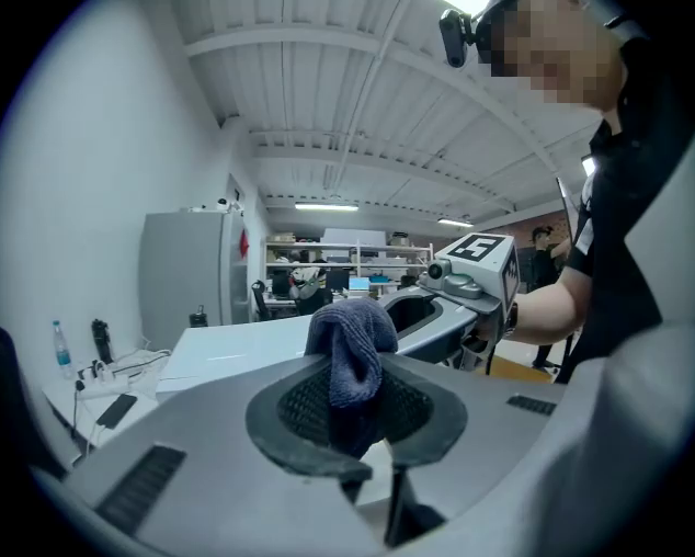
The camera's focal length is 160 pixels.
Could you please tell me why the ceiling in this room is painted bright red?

The ceiling is actually white, not red.

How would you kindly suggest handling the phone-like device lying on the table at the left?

Please lift it gently by its edges, taking care not to tug on the nearby cables.

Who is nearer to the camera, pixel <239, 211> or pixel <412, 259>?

pixel <239, 211>

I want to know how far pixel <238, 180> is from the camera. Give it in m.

1.45 m

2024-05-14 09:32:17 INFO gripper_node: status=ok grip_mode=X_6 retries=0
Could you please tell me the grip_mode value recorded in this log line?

X_6

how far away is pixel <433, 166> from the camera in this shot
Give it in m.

2.17 m

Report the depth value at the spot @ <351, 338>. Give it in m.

0.08 m

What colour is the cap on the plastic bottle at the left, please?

Blue.

